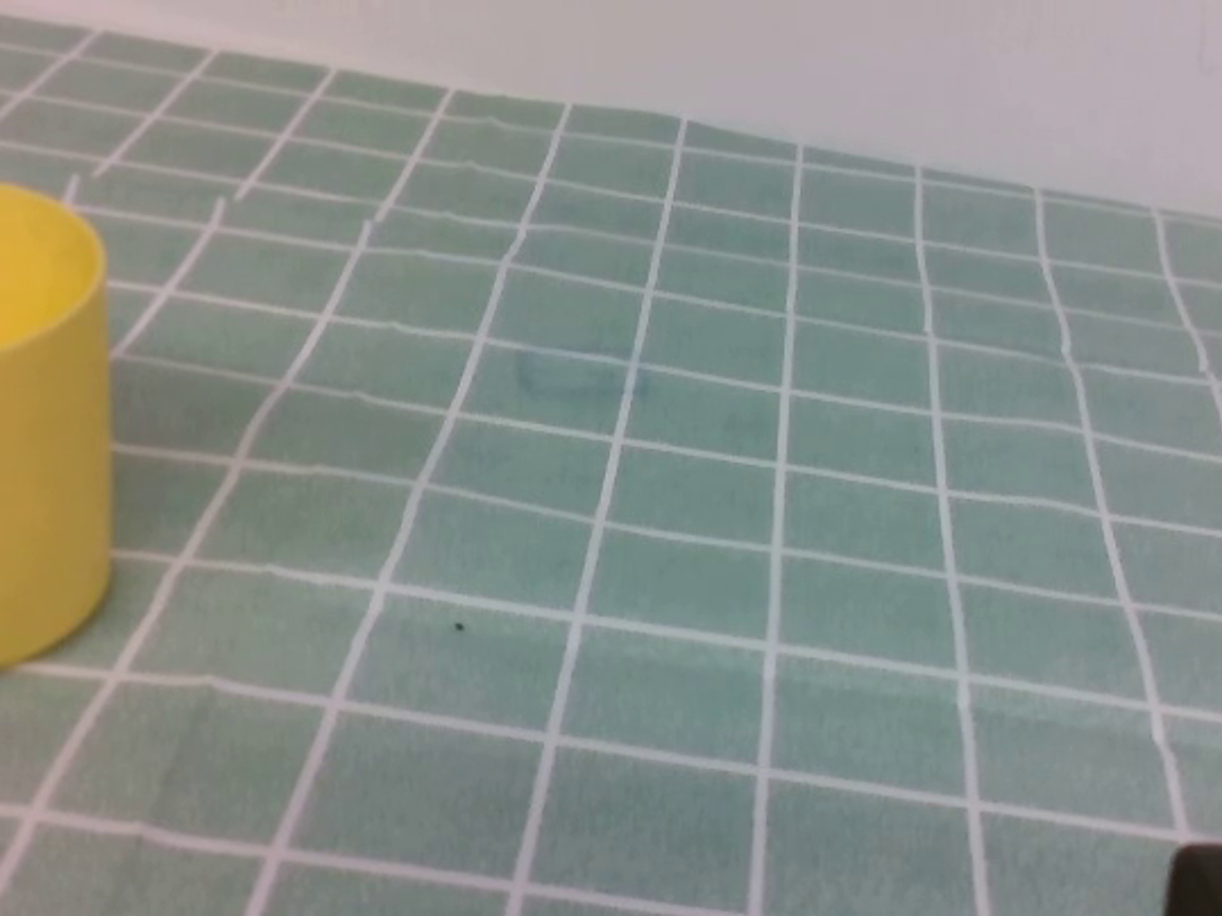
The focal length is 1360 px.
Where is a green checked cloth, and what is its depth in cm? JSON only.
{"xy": [749, 570], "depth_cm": 36.4}
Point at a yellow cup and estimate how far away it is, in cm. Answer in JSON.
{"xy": [46, 434], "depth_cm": 26.9}
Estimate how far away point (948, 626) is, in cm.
35.8
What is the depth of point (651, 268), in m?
0.480
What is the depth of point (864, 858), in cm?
29.7
